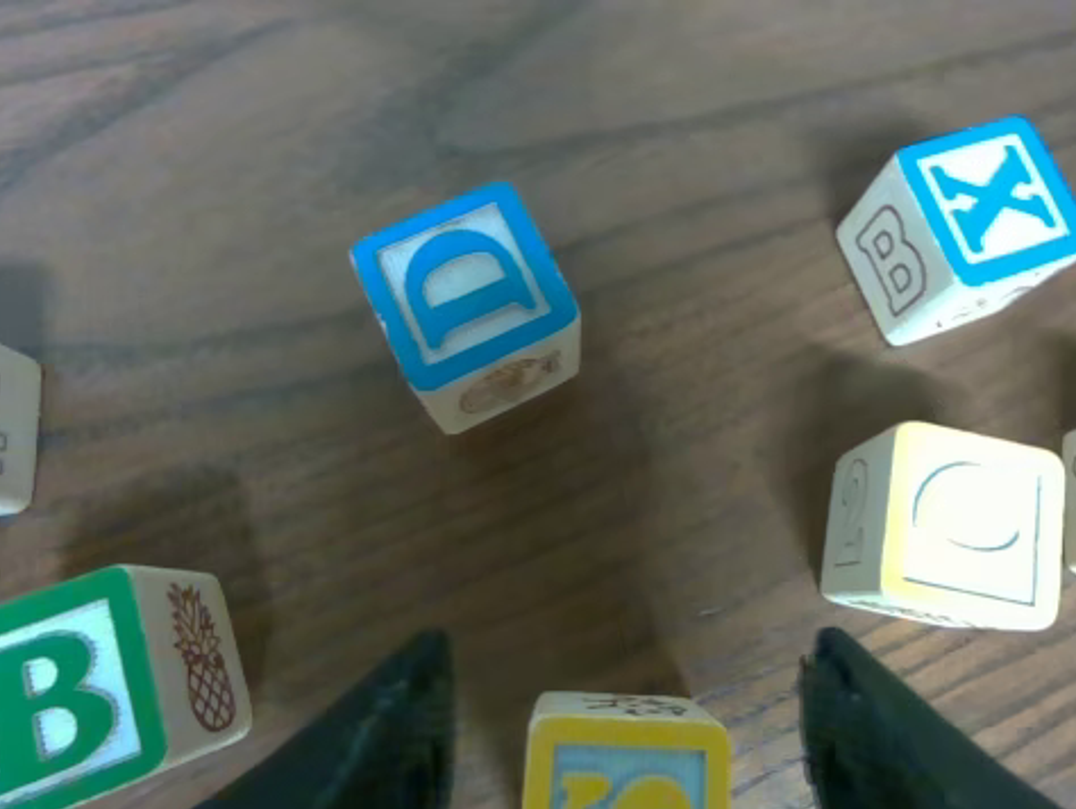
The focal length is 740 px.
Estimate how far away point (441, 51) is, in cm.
17.0
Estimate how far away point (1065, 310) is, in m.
0.166
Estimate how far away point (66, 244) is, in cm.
15.1
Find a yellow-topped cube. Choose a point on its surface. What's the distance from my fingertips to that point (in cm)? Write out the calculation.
Where the fingertips would meet: at (615, 670), depth ≈ 9.5 cm
Yellow-topped cube: at (629, 753), depth ≈ 10.6 cm
Forward = object depth - fingertip depth = 10.6 - 9.5 = 1.1 cm
Right of the fingertips ≈ 0.2 cm
Down from the fingertips ≈ 1.6 cm
Total distance = √(forward² + right² + down²) = √(1.1² + 0.2² + 1.6²) = 2.0 cm
